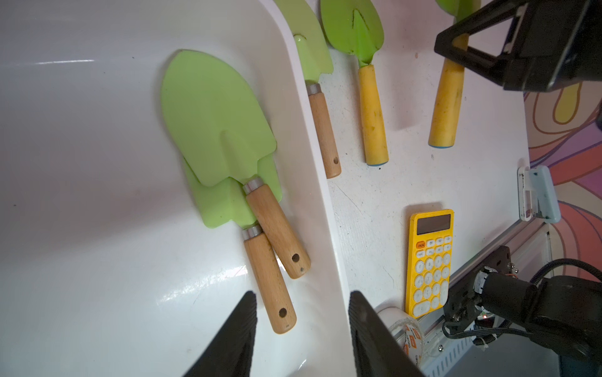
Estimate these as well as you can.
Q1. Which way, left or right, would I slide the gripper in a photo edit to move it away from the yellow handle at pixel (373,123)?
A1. left

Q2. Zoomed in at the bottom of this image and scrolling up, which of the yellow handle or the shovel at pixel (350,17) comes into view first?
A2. the yellow handle

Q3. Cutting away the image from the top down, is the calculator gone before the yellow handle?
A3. no

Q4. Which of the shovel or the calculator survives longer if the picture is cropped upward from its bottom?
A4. the shovel

